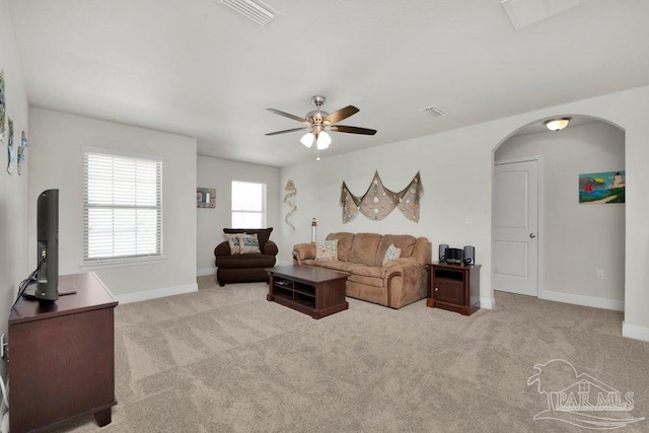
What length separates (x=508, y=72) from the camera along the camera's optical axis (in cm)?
259

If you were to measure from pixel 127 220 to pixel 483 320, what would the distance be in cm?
483

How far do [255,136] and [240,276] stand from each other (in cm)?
238

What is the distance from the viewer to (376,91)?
9.83 feet

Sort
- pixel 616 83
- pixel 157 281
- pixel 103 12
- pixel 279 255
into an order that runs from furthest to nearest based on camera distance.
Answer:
1. pixel 279 255
2. pixel 157 281
3. pixel 616 83
4. pixel 103 12

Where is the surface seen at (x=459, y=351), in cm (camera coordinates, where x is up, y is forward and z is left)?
(-120, 262, -121)

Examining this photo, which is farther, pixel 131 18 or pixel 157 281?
pixel 157 281

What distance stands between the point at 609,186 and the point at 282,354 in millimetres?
4570

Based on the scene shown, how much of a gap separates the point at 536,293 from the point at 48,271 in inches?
220

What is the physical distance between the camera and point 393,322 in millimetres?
3324

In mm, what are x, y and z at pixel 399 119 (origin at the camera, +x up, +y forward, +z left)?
(1268, 3836, -971)

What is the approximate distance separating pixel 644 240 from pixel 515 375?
2065mm

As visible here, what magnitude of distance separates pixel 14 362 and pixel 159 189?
10.9 ft

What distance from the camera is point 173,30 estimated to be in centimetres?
202

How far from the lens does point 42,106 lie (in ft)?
11.4

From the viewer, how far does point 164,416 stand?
176 centimetres

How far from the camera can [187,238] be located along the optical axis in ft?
15.5

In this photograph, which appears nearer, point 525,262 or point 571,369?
point 571,369

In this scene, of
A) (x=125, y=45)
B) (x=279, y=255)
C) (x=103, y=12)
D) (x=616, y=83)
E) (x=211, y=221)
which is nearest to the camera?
(x=103, y=12)

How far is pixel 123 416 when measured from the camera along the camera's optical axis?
1.77 meters

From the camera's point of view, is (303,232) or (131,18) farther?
(303,232)

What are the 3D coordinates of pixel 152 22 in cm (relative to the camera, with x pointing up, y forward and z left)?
(127, 194, 113)

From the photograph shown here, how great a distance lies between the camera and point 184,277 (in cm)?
468
